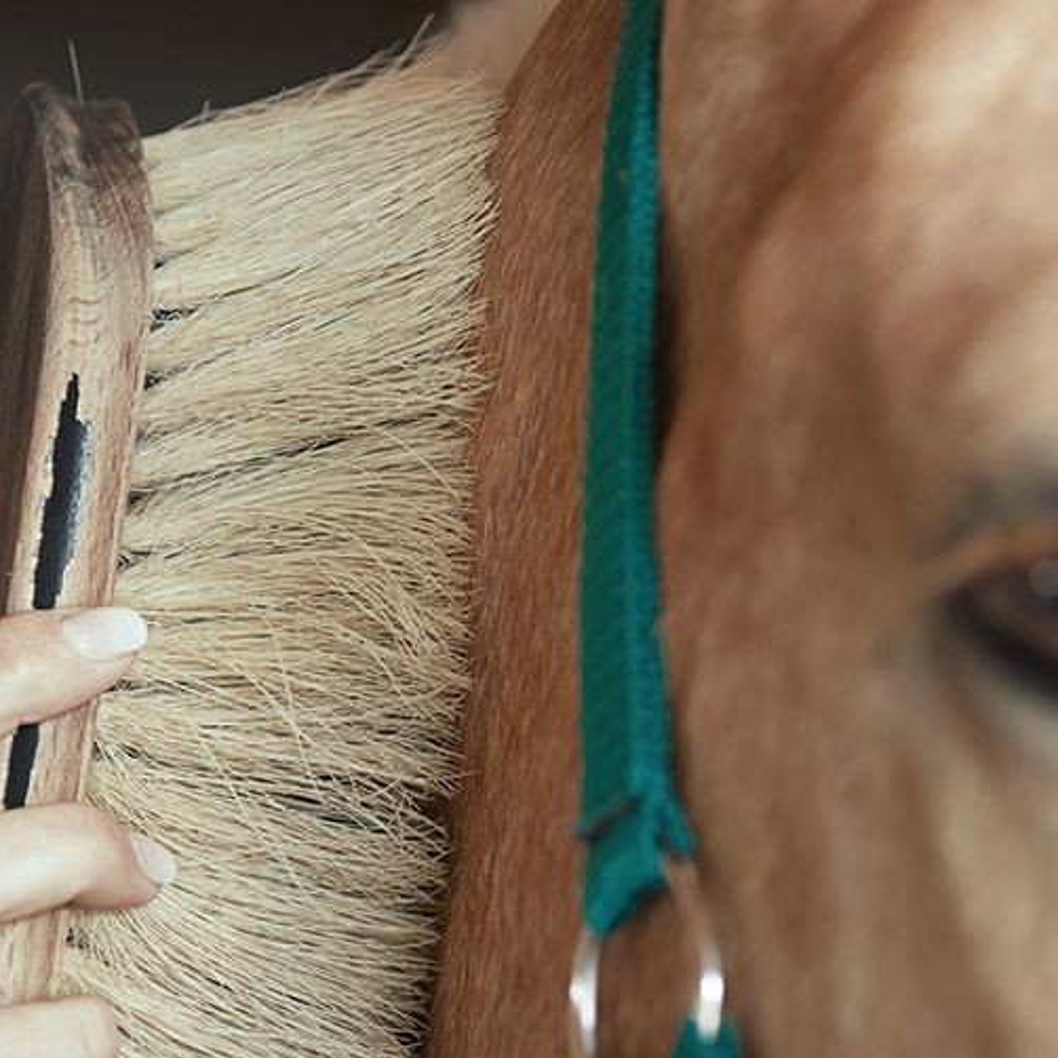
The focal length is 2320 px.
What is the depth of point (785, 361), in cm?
33.8
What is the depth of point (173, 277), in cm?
45.8
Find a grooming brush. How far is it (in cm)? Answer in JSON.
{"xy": [245, 732], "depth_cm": 44.5}
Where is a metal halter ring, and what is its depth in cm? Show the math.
Location: (702, 959)
Endpoints: (576, 1025), (709, 917)
Span in the image = sqrt((709 - 576)**2 + (1025 - 917)**2) = 171 px
Physical span ~ 2.5 cm
Distance from the camera = focal length * physical span / span in the image = 2320 * 2.5 / 171 = 33.9 cm
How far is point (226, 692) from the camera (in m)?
0.446
